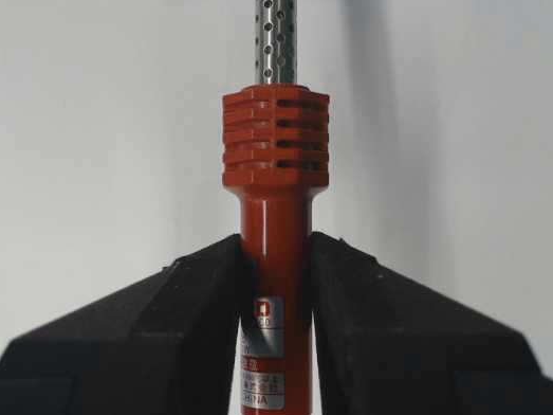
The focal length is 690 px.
For this image, determine the depth of point [376, 242].
A) 0.215 m
B) 0.071 m
C) 0.375 m
D) 0.123 m
A)

How far from point [376, 242] is the handle seen at [276, 176]?
A) 0.053 m
B) 0.076 m
B)

I want to know how far the handle seen at [276, 176] is from the camera.
A) 0.315 m
B) 0.148 m
C) 0.670 m
B)

Estimate how far from the lens point [436, 103] is.
A) 0.761 m
B) 0.322 m
C) 0.209 m
D) 0.495 m
C)

I need to know if point [336, 126] is closer than 0.09 m to the camera.
A) No
B) Yes
A)

Find the depth of point [63, 402].
A) 0.072 m
B) 0.034 m
A)

